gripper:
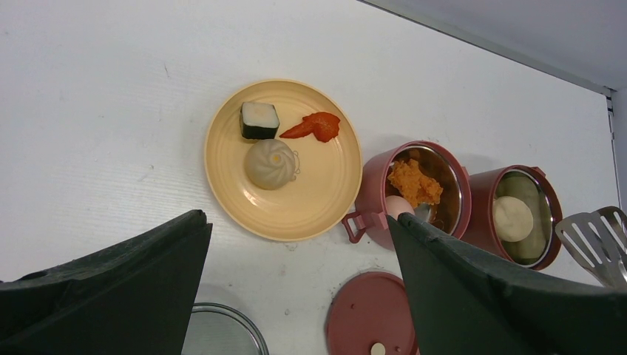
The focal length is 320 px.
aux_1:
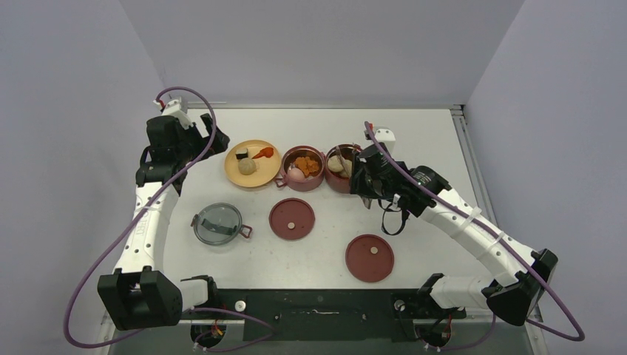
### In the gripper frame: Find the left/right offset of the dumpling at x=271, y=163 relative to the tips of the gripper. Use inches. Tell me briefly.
I'd say 1.7 in left.

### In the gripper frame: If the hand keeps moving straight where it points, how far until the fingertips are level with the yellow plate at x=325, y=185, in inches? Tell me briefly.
It's 7.2 in.

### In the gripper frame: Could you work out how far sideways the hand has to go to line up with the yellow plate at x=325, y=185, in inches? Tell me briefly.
0.8 in right or so.

